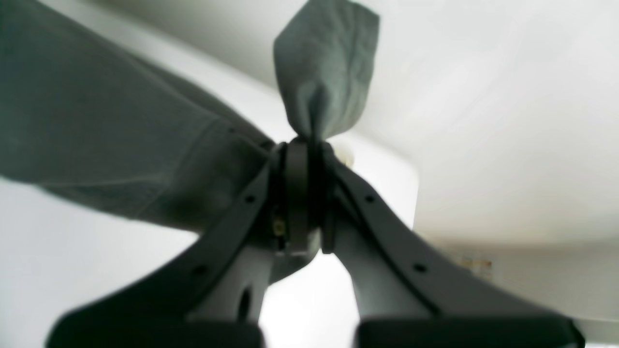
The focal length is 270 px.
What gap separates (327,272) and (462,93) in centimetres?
42.1

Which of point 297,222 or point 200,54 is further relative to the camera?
point 200,54

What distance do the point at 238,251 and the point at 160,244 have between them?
0.405m

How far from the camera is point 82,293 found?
0.348m

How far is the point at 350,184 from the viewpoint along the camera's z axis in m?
0.091

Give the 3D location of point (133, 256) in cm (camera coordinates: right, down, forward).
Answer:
(-25.6, 11.9, 38.2)

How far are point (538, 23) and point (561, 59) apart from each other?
0.265 ft

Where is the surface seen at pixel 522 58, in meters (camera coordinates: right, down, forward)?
(0.332, -0.182, 0.411)

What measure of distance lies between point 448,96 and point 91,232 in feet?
2.070

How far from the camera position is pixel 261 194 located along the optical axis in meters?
0.087

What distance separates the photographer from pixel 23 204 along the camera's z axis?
346 millimetres

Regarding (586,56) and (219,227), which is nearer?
(219,227)

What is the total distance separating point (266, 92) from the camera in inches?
21.57

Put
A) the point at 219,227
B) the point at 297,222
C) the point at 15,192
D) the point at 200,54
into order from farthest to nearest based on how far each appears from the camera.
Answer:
the point at 200,54, the point at 15,192, the point at 297,222, the point at 219,227

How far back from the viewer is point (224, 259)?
0.060m

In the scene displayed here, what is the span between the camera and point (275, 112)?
1.787ft

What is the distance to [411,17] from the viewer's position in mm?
400

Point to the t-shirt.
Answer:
(329, 63)
